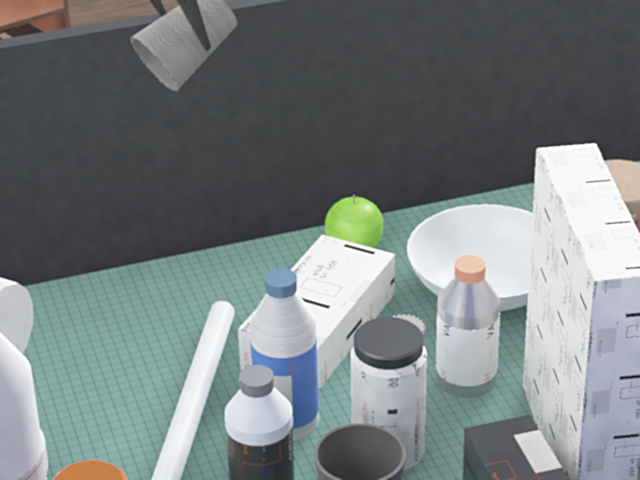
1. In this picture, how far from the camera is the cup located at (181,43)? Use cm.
175 centimetres
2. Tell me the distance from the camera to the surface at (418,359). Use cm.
157 centimetres
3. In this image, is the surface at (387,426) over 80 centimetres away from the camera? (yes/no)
yes
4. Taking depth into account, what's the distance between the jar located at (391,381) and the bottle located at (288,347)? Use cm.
11 centimetres
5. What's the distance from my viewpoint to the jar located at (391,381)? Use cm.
156 centimetres
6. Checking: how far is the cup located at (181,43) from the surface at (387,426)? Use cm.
45 centimetres
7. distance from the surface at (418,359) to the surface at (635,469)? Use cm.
21 centimetres
